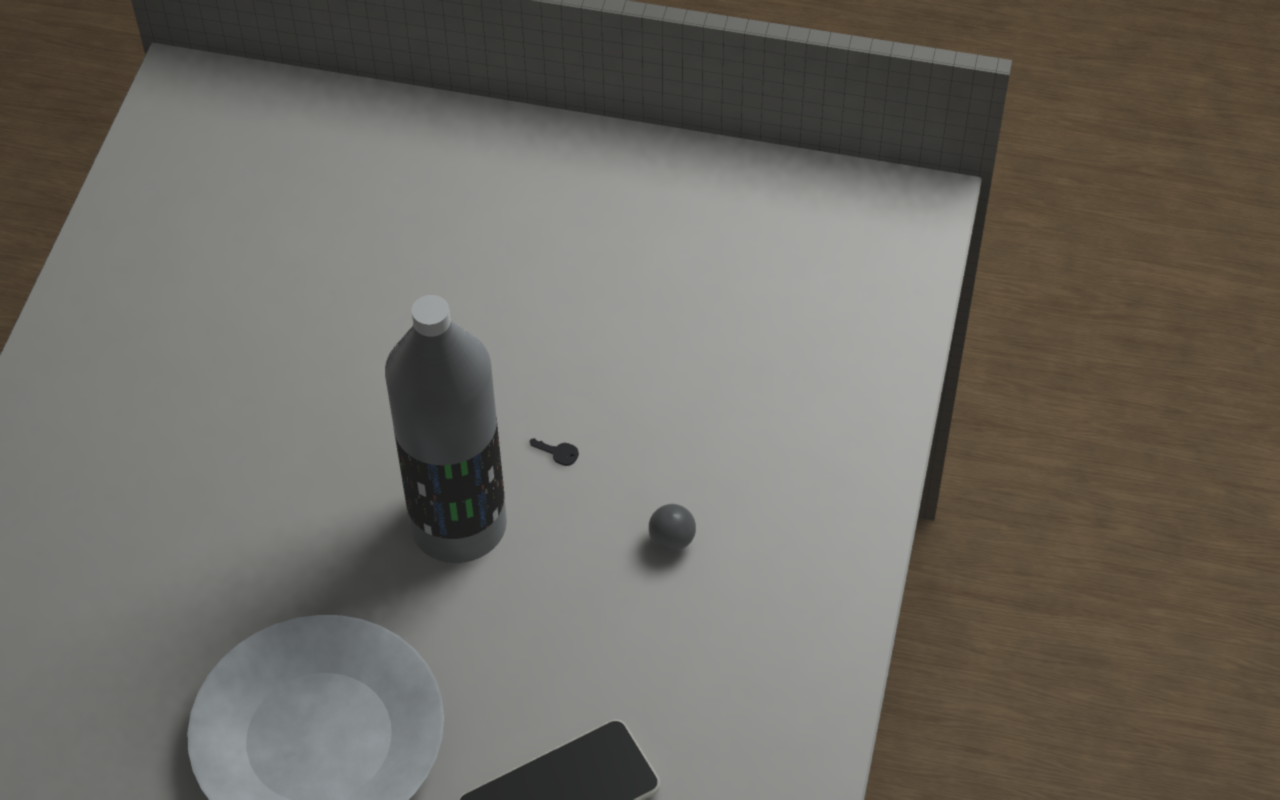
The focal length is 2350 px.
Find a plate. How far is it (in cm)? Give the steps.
Position in the image: (317, 715)
Opposite edges: (193, 707), (442, 707)
Apparent size = 442 - 193 = 249 px
True size ≈ 21.1 cm
Distance from the camera = focal length * true size / apparent size = 2350 * 21.1 / 249 = 199.1 cm
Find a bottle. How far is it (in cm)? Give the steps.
Position in the image: (446, 436)
Opposite edges: (395, 436), (496, 421)
Apparent size = sqrt((496 - 395)^2 + (436 - 421)^2) = 102 px
True size ≈ 8.5 cm
Distance from the camera = focal length * true size / apparent size = 2350 * 8.5 / 102 = 195.8 cm
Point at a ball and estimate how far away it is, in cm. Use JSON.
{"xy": [672, 527], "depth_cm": 207.4}
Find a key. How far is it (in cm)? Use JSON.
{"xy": [558, 451], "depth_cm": 216.7}
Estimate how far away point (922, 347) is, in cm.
223.8
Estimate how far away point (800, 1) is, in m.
3.399
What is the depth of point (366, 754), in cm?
198.5
